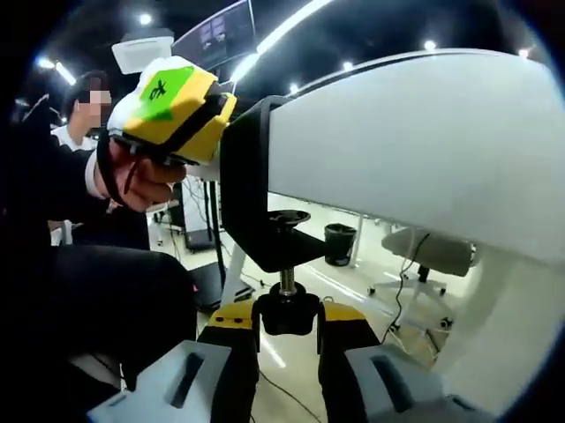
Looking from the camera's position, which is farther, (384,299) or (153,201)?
(384,299)

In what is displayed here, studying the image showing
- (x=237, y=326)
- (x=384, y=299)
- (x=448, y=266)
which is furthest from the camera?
(x=384, y=299)

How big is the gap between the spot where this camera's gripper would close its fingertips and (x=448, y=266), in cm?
79.9

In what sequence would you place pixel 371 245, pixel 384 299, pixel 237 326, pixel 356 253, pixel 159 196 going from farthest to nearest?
pixel 371 245 > pixel 356 253 > pixel 384 299 > pixel 159 196 > pixel 237 326

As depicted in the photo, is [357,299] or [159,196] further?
[357,299]

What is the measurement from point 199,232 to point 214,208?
3.533 feet

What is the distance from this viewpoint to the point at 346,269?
137.2cm

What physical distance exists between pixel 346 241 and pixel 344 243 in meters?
0.019

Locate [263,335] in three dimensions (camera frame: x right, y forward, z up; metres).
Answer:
(-0.130, 0.717, -0.571)

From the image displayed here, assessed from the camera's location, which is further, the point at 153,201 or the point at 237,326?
the point at 153,201

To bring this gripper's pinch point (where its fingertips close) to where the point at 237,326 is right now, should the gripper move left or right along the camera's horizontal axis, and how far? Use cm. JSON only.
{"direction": "left", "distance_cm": 3.6}

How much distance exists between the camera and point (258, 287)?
1.094 metres

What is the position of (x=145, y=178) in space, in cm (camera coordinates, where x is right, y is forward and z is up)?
(-11.3, 10.9, 2.6)

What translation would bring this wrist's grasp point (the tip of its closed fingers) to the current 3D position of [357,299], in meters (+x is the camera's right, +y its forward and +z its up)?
(0.391, 0.868, -0.477)

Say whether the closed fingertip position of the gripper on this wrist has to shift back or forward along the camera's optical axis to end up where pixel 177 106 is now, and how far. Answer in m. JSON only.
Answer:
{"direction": "back", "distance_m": 0.086}

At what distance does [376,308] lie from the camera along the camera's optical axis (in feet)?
2.908

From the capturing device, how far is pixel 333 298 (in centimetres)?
101.7

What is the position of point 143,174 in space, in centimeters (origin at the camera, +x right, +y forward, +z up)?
(-11.3, 10.7, 2.8)

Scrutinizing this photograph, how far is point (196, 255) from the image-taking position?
144.4cm

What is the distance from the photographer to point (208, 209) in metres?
1.857

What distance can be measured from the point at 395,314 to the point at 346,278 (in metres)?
0.484

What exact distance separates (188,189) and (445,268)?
217.5 centimetres

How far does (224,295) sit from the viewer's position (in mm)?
799

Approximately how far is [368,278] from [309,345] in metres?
0.739

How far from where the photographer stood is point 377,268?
136.9 cm

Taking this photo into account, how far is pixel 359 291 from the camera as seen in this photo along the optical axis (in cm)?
107.9

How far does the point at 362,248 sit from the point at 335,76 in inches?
129.62
